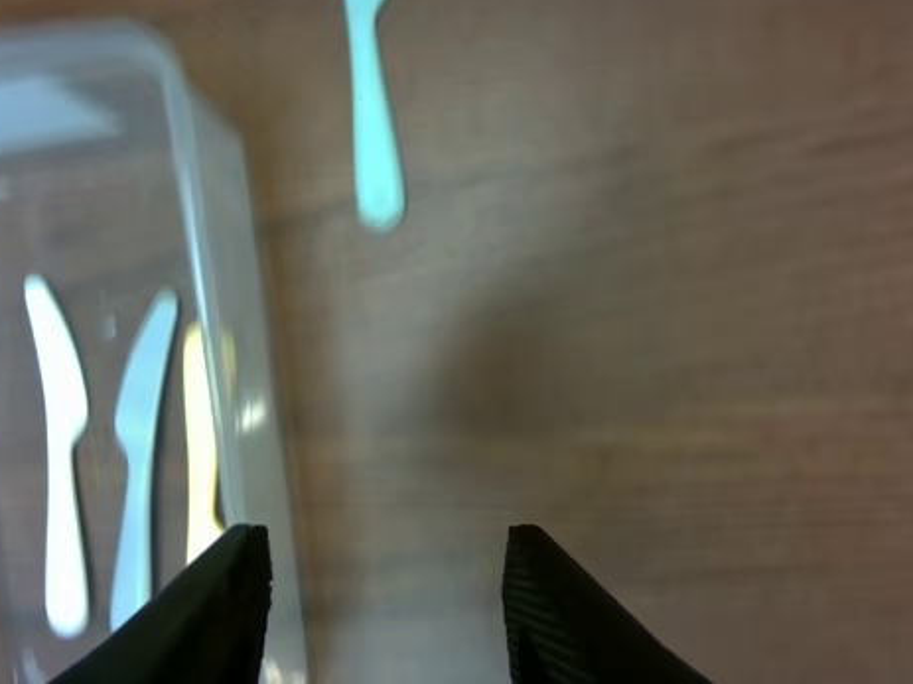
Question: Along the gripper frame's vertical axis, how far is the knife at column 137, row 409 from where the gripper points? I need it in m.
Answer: Move 0.092 m down.

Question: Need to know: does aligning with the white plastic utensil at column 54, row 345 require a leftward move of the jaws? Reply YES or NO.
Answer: YES

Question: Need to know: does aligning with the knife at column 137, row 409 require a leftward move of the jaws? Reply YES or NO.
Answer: YES

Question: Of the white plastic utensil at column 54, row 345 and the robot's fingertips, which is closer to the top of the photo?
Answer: The white plastic utensil at column 54, row 345 is closer to the top edge than the robot's fingertips.

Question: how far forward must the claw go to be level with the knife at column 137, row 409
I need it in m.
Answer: 0.189 m from the fingertips.

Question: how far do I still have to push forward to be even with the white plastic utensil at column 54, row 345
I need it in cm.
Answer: 20.7 cm forward.

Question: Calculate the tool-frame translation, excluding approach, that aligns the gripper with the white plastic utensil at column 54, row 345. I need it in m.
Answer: It's 0.159 m left and 0.067 m down.

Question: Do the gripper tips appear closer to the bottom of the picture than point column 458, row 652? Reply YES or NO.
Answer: NO.

